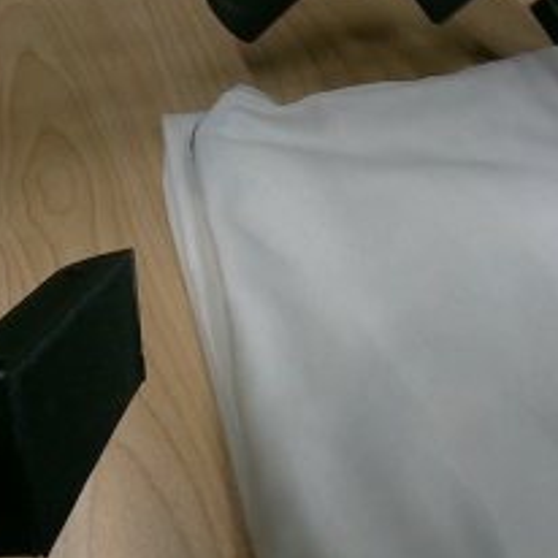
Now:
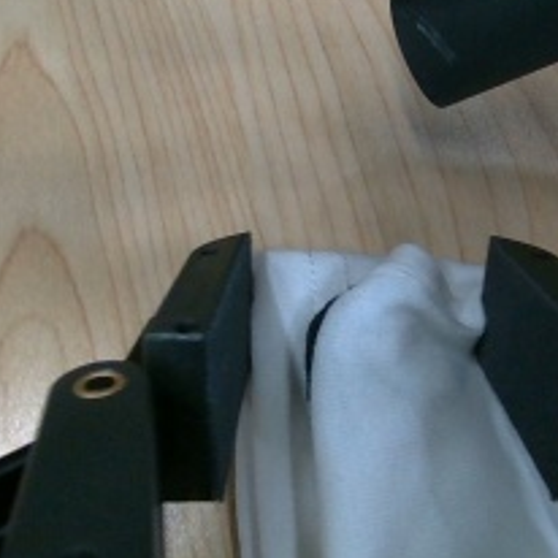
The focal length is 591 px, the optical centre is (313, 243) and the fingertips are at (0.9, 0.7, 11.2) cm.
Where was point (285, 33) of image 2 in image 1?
[183, 27]
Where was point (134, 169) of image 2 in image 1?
[101, 97]
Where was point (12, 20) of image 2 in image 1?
[21, 41]
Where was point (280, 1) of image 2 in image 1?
[179, 12]
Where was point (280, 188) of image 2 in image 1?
[183, 95]
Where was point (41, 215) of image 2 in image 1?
[52, 123]
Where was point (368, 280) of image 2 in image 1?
[216, 105]
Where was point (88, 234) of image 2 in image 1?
[78, 127]
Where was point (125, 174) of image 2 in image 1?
[97, 100]
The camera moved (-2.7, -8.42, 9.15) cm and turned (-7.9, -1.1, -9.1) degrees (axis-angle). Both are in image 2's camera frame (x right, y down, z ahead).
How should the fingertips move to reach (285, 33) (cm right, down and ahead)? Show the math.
Same point in image 1: (183, 27)
Lens distortion: small
Corrected for the turn = (183, 27) rotated by (7.9, 1.1, 9.1) degrees = (231, -88)
Shift in y = -88 - 33 = -121 px
Pixels from centre = -88 - 243 = -331 px
Depth = (focal length * move down - pixels from centre * move ahead) / shift = (591 * (-8.42) - (-331) * 9.15) / (-121) = (-4976.22 - (-3028.65)) / (-121) = -1947.57 / (-121) = 16.1 cm
Right of the camera = (x - centre x) * depth / focal length = (285 - 313) * 16.1 / 591 = -0.8 cm
Down from the camera = (y - centre y) * depth / focal length = (33 - 243) * 16.1 / 591 = -5.7 cm
Offset = (right, down, depth) - fingertips = (-0.8, -5.7, 16.1) - (0.9, 0.7, 11.2) = (-1.7, -6.4, 4.9) cm
If I closed now, would that point be between the fingertips? no
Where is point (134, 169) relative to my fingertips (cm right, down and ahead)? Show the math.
Same point in image 1: (101, 97)
Lens distortion: small
Corrected for the turn = (101, 97) rotated by (7.9, 1.1, 9.1) degrees = (137, -24)
Shift in y = -24 - 169 = -193 px
Pixels from centre = -24 - 243 = -267 px
Depth = (focal length * move down - pixels from centre * move ahead) / shift = (591 * (-8.42) - (-267) * 9.15) / (-193) = (-4976.22 - (-2443.05)) / (-193) = -2533.17 / (-193) = 13.1 cm
Right of the camera = (x - centre x) * depth / focal length = (134 - 313) * 13.1 / 591 = -4.0 cm
Down from the camera = (y - centre y) * depth / focal length = (169 - 243) * 13.1 / 591 = -1.6 cm
Offset = (right, down, depth) - fingertips = (-4.0, -1.6, 13.1) - (0.9, 0.7, 11.2) = (-4.9, -2.3, 1.9) cm
If I closed now, would that point be between the fingertips? no
